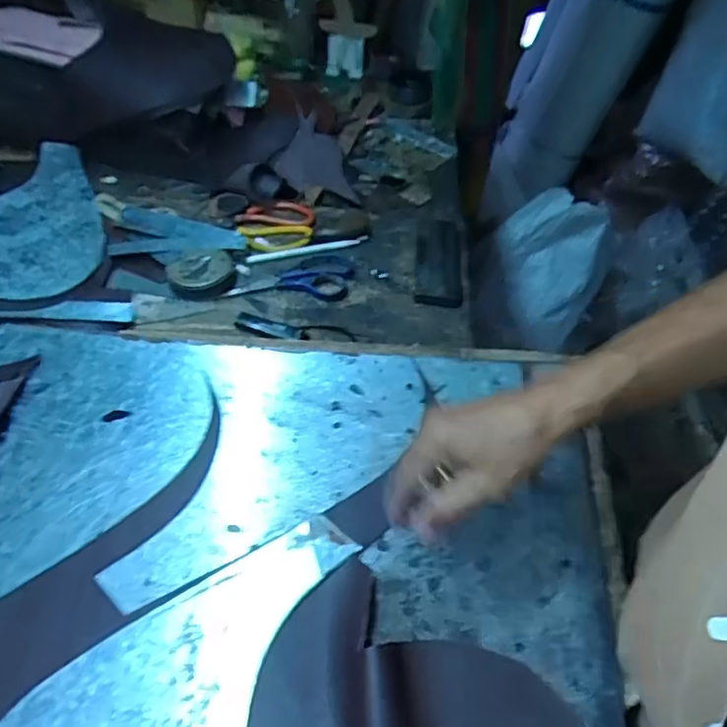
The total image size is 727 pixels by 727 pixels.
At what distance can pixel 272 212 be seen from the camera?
0.785 meters

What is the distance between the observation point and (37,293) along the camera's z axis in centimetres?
64.8

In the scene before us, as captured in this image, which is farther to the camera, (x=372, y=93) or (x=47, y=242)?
(x=372, y=93)

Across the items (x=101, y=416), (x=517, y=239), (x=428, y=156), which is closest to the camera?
(x=101, y=416)

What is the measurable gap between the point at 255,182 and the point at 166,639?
1.883 ft

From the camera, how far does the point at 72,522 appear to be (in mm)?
498

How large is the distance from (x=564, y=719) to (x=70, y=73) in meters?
0.919

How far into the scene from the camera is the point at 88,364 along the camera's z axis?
0.600 m

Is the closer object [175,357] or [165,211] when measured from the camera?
[175,357]

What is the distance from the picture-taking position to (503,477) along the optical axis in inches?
14.97

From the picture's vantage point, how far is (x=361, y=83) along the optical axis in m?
1.030

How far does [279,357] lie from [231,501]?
0.539 ft

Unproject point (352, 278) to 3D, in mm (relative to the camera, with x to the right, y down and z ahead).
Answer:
(-14, -104, 718)

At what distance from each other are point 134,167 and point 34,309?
1.054 feet

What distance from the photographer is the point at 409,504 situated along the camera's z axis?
411mm

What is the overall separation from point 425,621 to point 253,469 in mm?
195

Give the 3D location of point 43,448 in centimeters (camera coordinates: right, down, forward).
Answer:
(-29.6, 7.9, 54.3)

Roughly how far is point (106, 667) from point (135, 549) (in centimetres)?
9.1

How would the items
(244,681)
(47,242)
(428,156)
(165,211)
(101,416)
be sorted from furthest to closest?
(428,156)
(165,211)
(47,242)
(101,416)
(244,681)

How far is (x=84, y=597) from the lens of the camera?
46.6 cm

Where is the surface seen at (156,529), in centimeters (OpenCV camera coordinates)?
(-17.7, 14.2, 50.2)

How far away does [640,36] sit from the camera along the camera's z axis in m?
1.727

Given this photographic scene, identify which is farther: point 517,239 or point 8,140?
point 517,239
